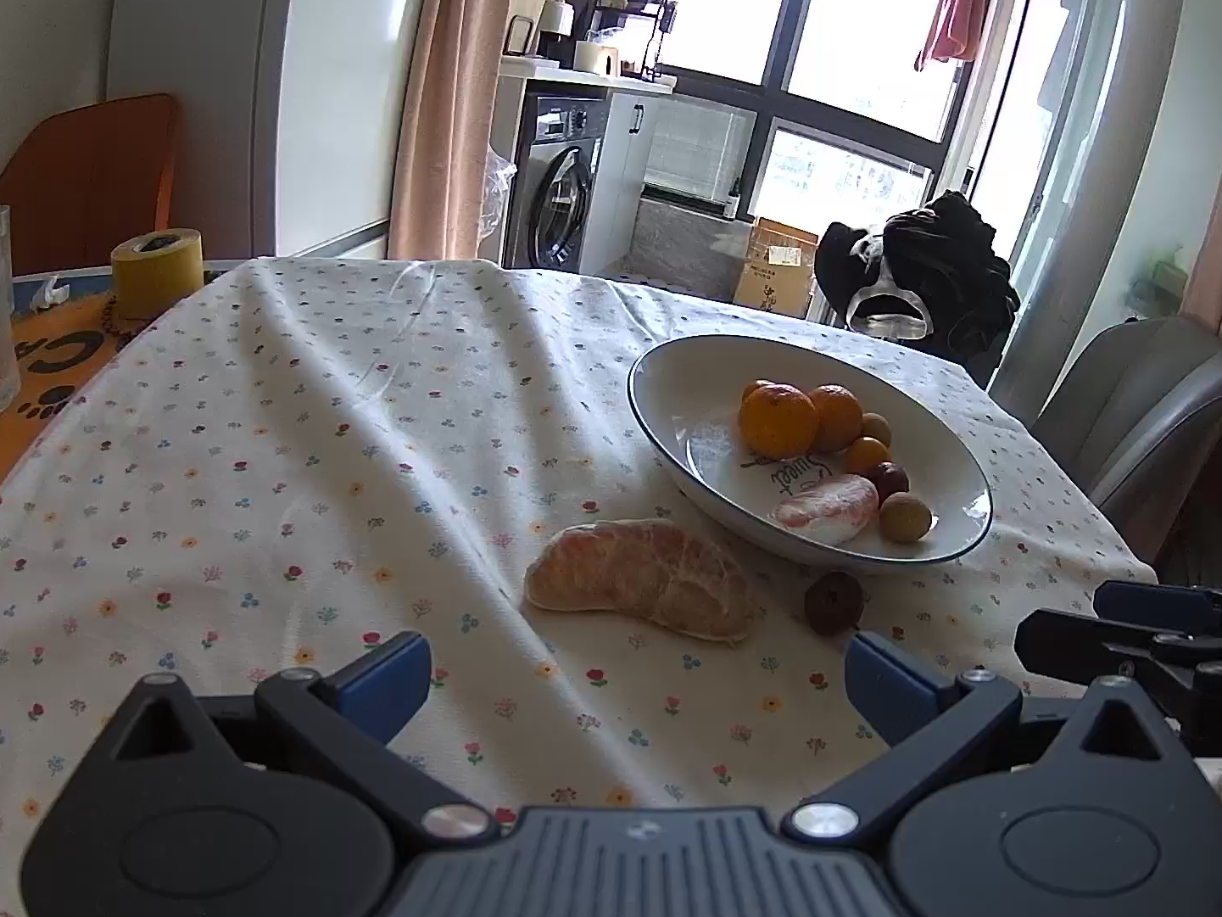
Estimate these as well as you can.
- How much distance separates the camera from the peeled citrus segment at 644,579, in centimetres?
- 24.4 centimetres
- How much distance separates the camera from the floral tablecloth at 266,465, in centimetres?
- 26.3 centimetres
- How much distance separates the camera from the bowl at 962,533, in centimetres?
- 28.9 centimetres
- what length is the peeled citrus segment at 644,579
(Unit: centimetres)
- 8.6 centimetres
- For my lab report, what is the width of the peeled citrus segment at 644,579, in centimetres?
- 4.1 centimetres
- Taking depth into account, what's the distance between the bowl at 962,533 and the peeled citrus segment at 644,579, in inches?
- 6.6 inches
